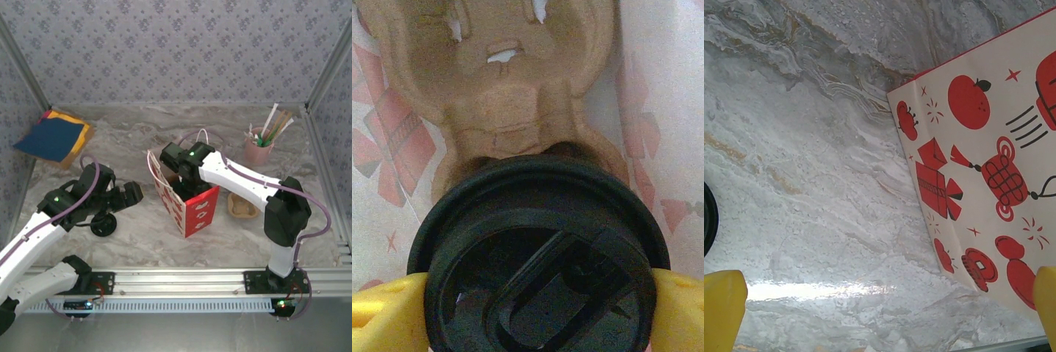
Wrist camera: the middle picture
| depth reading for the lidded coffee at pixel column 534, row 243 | 7.8 centimeters |
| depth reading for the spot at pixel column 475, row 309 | 8.3 centimeters |
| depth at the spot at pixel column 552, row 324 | 8.3 centimeters |
